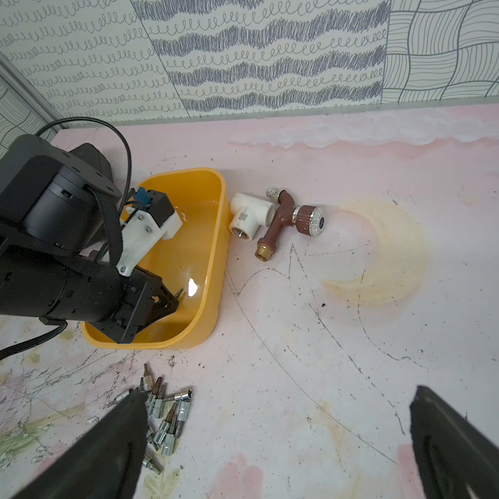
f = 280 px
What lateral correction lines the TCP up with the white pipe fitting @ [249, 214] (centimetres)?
4.0 centimeters left
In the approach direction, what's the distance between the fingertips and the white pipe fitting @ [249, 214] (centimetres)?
30.8 centimeters
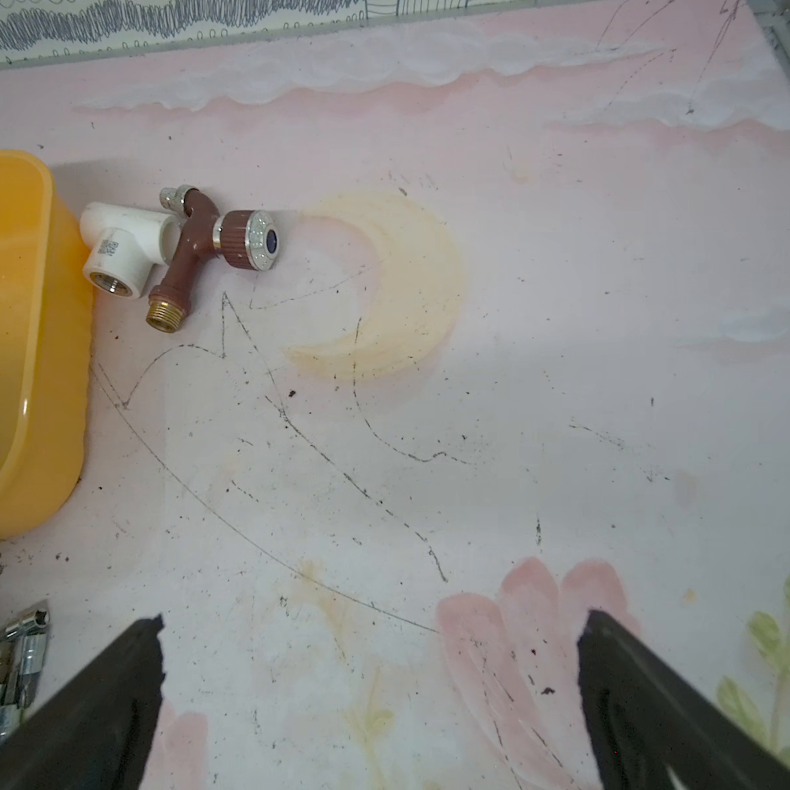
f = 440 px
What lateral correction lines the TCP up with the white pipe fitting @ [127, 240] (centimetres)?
16.7 centimeters left
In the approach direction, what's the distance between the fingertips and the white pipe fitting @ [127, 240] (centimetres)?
25.1 centimeters
